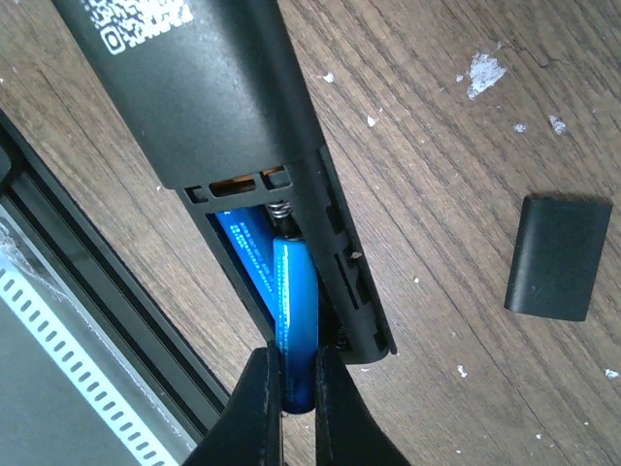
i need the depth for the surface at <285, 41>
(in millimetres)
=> 63 millimetres
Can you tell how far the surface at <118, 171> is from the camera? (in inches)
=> 10.1 inches
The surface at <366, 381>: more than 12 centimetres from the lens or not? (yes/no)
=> Yes
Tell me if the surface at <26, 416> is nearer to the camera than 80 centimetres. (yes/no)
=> Yes
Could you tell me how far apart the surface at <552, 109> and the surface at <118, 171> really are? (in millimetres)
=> 260 millimetres
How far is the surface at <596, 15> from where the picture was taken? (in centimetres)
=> 16.8 centimetres
